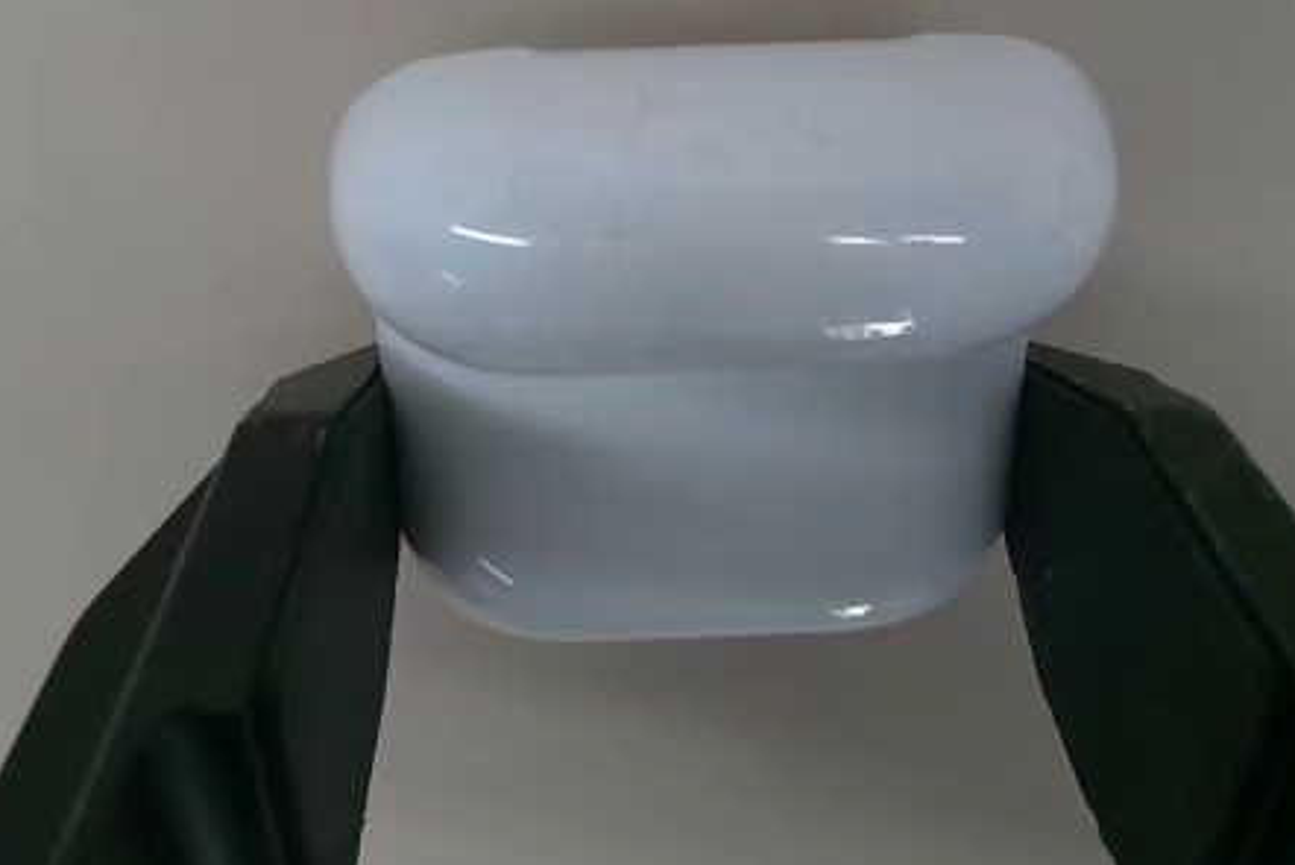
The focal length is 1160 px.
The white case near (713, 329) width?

Roughly 4.6 centimeters

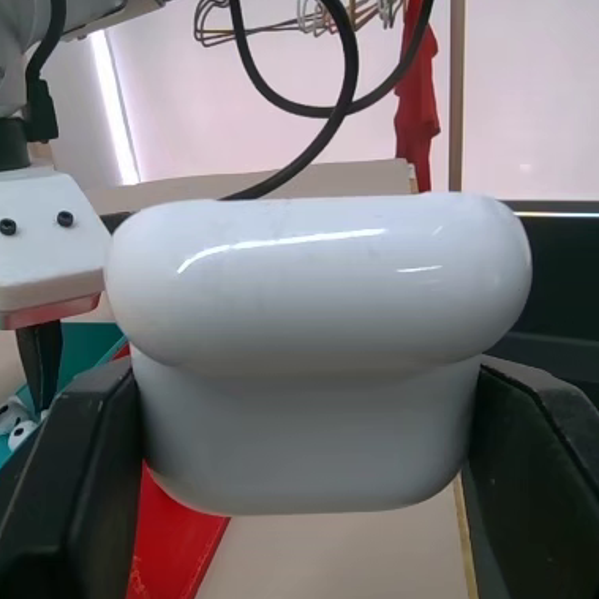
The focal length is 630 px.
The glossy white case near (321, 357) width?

Roughly 4.7 centimeters

